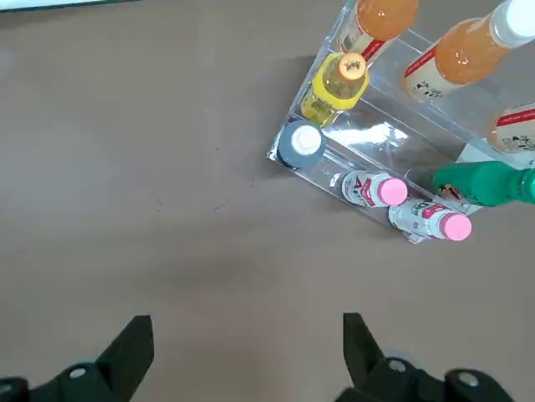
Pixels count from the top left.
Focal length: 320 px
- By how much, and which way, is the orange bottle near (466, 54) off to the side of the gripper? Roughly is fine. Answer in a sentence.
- Centering the tool tip on the orange bottle near (466, 54) calls for a sideways translation of 20 cm right.
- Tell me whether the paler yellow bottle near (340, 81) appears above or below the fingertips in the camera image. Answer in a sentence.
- In the camera image, the paler yellow bottle near (340, 81) is above the fingertips.
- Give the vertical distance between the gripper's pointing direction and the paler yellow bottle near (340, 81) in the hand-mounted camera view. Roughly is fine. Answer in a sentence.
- In the gripper's frame, the paler yellow bottle near (340, 81) sits relative to its pointing line, up or down, at 16 cm up.
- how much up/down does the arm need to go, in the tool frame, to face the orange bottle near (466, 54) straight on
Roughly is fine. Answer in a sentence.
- From the hand camera's perspective, the orange bottle near (466, 54) is offset from the gripper centerline by 18 cm up.
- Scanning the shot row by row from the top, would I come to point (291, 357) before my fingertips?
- No.
